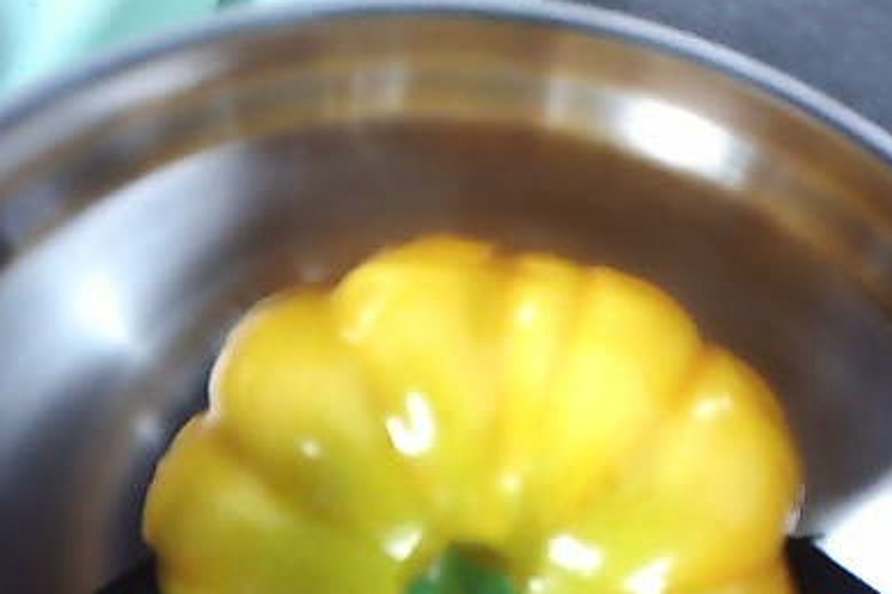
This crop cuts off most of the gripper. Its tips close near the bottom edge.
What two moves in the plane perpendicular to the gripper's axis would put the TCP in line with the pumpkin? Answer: left by 1 mm, up by 18 mm
